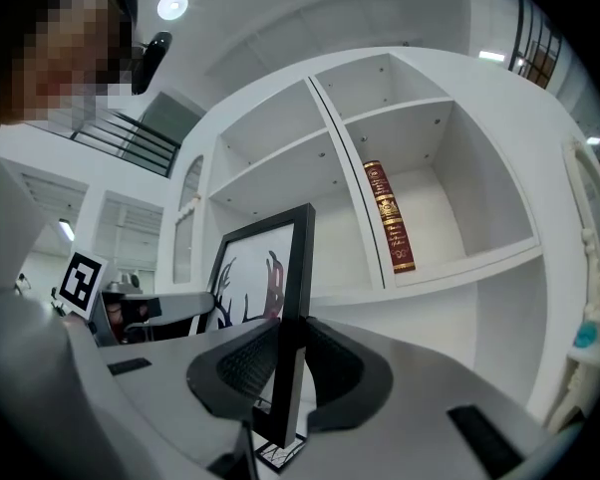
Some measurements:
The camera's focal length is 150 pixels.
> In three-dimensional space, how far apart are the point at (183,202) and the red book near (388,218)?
69.0 centimetres
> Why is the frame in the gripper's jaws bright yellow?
It isn't yellow; the frame is black.
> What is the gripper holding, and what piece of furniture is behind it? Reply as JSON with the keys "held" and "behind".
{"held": "black picture frame", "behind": "white shelving unit"}
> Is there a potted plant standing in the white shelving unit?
No, there is no potted plant in the shelving unit.
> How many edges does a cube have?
A cube has 12 edges.
